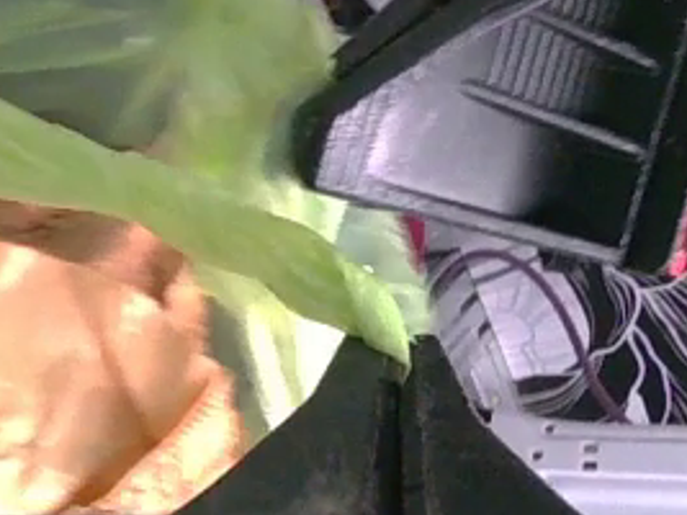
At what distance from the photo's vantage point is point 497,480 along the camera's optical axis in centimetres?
8.9

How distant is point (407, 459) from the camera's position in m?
0.096

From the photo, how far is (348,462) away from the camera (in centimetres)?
9.2

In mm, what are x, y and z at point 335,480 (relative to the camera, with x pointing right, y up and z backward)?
(-1, -19, -88)

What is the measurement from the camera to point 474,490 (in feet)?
0.283

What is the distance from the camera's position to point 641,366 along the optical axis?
2.924 ft

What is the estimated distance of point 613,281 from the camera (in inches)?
34.36

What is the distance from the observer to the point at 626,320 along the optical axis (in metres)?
0.881

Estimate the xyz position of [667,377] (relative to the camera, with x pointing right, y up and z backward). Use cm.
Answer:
(29.1, -10.7, -88.1)

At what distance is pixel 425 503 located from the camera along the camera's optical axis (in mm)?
84

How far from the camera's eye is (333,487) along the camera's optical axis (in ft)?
0.285

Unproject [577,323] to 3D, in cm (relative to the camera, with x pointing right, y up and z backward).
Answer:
(21.5, -6.0, -90.7)
